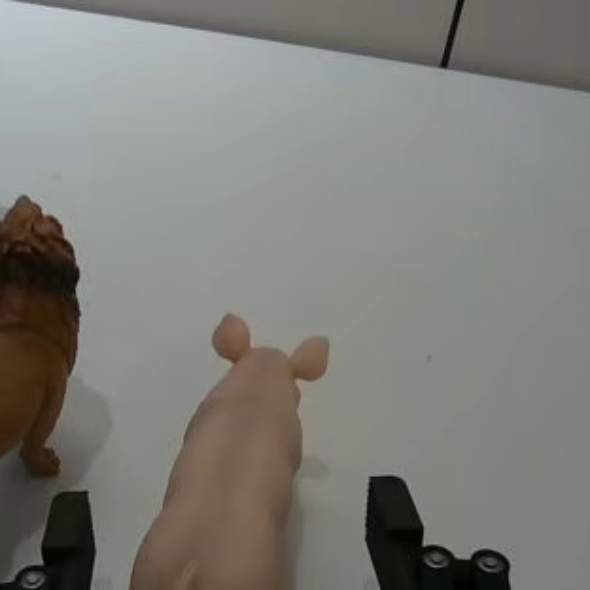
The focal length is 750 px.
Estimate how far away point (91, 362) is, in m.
0.256
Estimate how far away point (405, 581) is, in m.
0.148
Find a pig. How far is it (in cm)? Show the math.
Position in the image: (208, 572)
Opposite edges: (166, 487), (286, 516)
Size in pixels = √((286 - 166)² + (516 - 487)²) = 123 px
Real size ≈ 2.7 cm
Distance from the camera = focal length · real size / size in pixels = 750 · 2.7 / 123 = 16.5 cm
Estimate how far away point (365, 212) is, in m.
0.336
